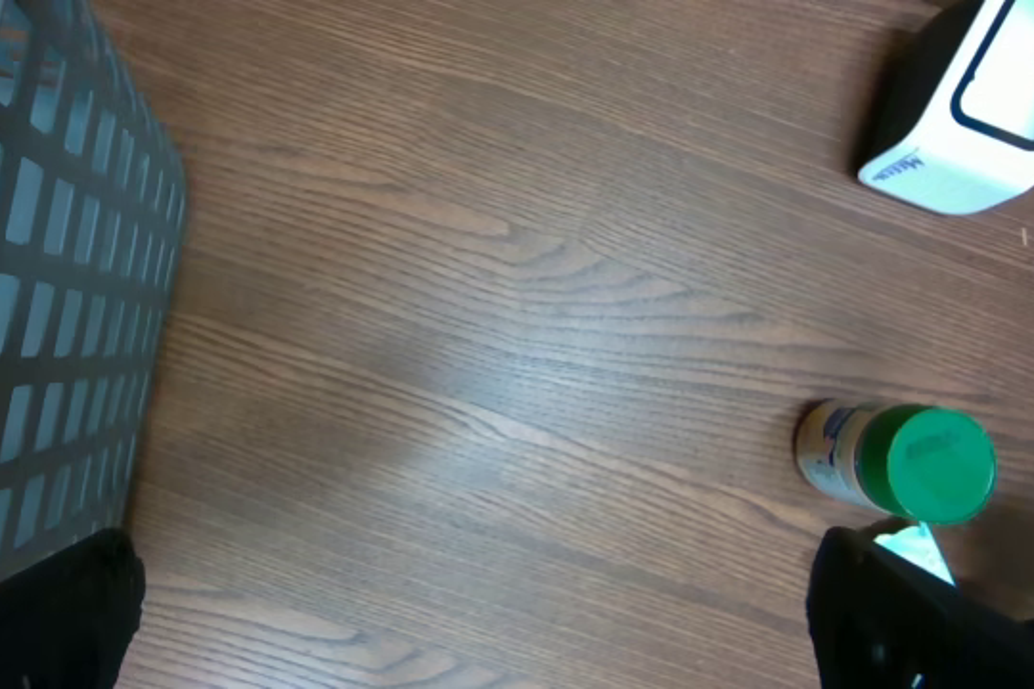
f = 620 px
Let me know whether the jar exceeds 8.9 centimetres in width. Yes or no?
No
The grey slatted basket at (10, 184) from the jar at (899, 458), distance (centimeters)? No need to be exact.
42 centimetres
Which one's further back, the jar or the grey slatted basket?
The jar
